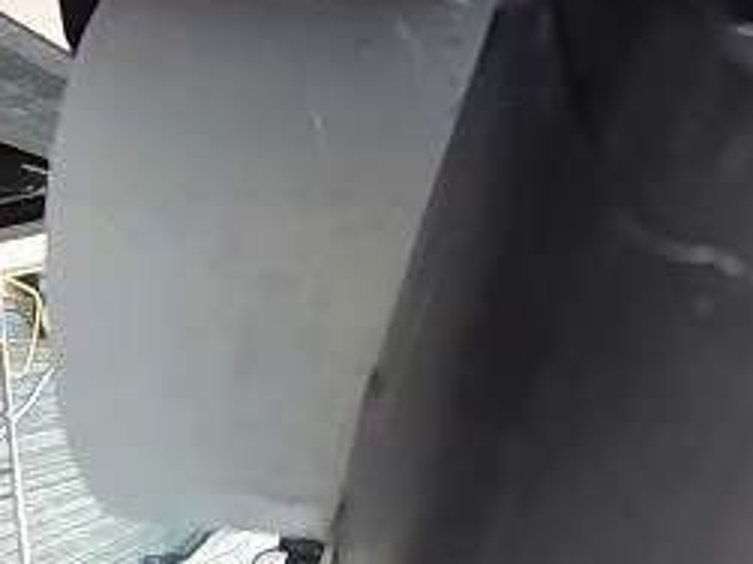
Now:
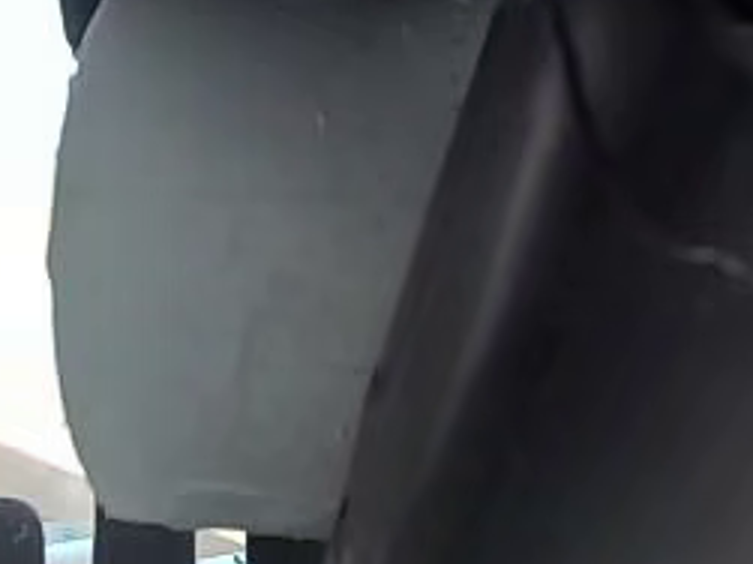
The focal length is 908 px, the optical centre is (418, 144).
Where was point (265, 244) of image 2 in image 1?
moved
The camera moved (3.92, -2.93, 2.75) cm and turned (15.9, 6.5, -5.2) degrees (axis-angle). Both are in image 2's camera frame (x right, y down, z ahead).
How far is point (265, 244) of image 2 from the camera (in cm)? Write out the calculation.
In image 1: it moved, so can't triangulate
Depth ~ 7.8 cm
